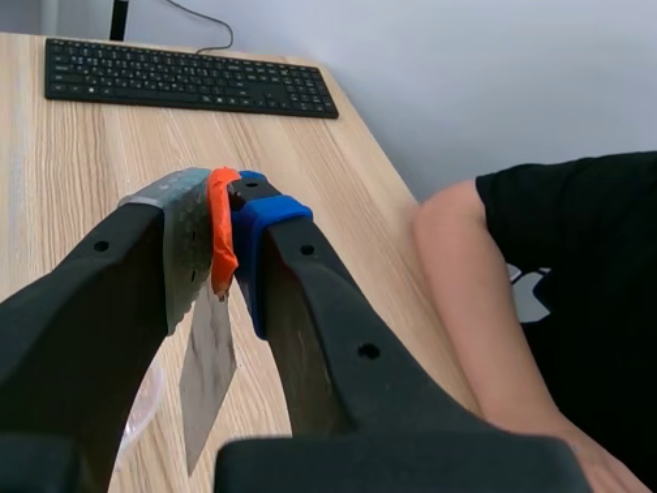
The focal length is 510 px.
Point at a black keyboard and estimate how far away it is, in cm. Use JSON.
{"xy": [85, 72], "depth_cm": 66.3}
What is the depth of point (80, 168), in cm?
56.3
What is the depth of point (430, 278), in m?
0.578
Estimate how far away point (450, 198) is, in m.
0.602
